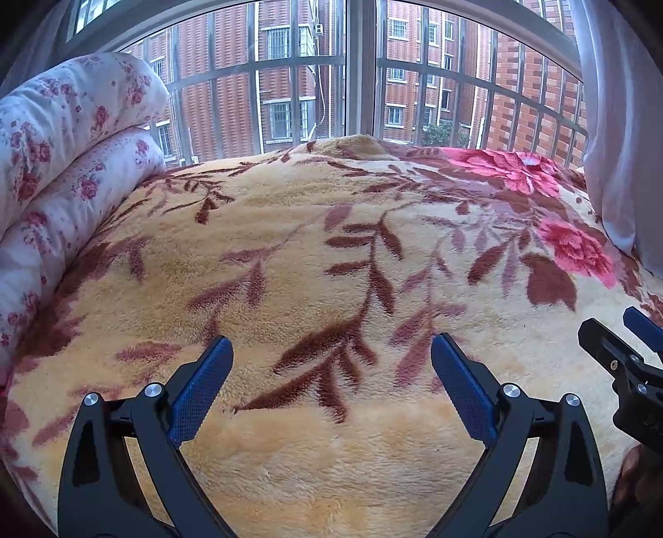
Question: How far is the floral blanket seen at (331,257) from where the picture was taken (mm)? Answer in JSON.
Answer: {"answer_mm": 221}

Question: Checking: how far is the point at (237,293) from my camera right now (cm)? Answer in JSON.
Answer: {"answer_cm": 18.6}

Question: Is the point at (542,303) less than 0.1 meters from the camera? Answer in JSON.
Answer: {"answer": false}

